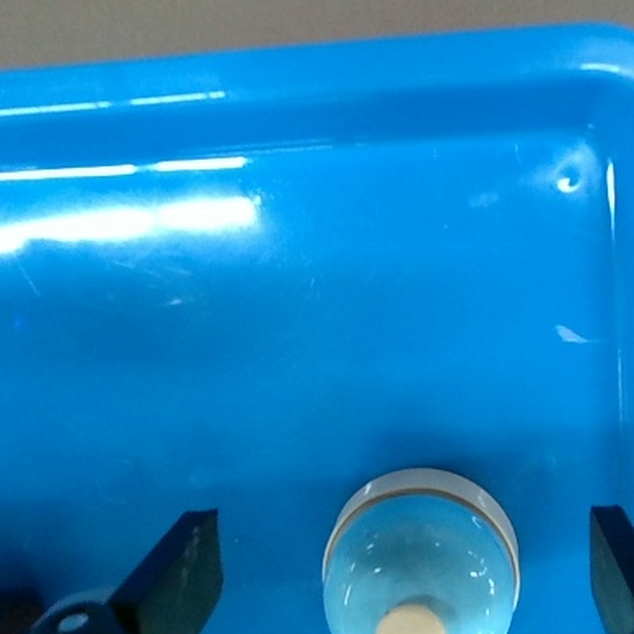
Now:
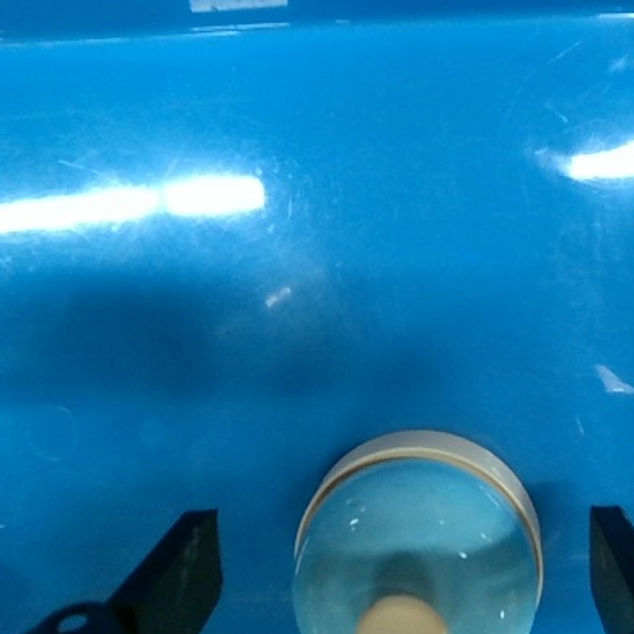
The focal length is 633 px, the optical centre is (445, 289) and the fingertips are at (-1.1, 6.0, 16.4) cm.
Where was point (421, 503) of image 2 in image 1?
[420, 530]
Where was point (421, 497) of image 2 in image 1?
[420, 526]
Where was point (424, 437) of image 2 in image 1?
[422, 474]
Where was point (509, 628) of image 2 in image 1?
[493, 622]
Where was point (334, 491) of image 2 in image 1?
[353, 521]
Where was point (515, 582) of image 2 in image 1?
[496, 587]
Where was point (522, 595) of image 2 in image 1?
[502, 596]
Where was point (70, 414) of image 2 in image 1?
[132, 465]
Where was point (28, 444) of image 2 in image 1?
[98, 491]
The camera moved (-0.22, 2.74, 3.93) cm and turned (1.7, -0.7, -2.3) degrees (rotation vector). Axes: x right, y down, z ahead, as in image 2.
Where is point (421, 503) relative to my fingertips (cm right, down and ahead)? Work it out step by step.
Match in image 1: (420, 530)
Lens distortion: small
Corrected for the turn = (420, 530) rotated by (-1.7, 0.7, 2.3) degrees = (417, 551)
Shift in y = 551 - 503 = 48 px
Pixels from centre = 551 - 289 = 262 px
Depth = (focal length * move down - pixels from centre * move ahead) / shift = (633 * 2.74 - 262 * 3.93) / 48 = (1734.42 - 1029.66) / 48 = 704.76 / 48 = 14.7 cm
Right of the camera = (x - centre x) * depth / focal length = (421 - 445) * 14.7 / 633 = -0.6 cm
Down from the camera = (y - centre y) * depth / focal length = (503 - 289) * 14.7 / 633 = 5.0 cm
Offset = (right, down, depth) - fingertips = (-0.6, 5.0, 14.7) - (-1.1, 6.0, 16.4) = (0.5, -1.0, -1.7) cm
Would closing now pinch that exact spot? maybe
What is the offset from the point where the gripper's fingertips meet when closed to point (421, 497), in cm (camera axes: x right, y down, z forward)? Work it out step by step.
Match in image 1: (420, 526)
Lens distortion: small
Corrected for the turn = (420, 526) rotated by (-1.7, 0.7, 2.3) degrees = (418, 546)
Shift in y = 546 - 497 = 49 px
Pixels from centre = 546 - 289 = 257 px
Depth = (focal length * move down - pixels from centre * move ahead) / shift = (633 * 2.74 - 257 * 3.93) / 49 = (1734.42 - 1010.01) / 49 = 724.41 / 49 = 14.8 cm
Right of the camera = (x - centre x) * depth / focal length = (421 - 445) * 14.8 / 633 = -0.6 cm
Down from the camera = (y - centre y) * depth / focal length = (497 - 289) * 14.8 / 633 = 4.9 cm
Offset = (right, down, depth) - fingertips = (-0.6, 4.9, 14.8) - (-1.1, 6.0, 16.4) = (0.5, -1.1, -1.6) cm
Would closing now pinch that exact spot? maybe
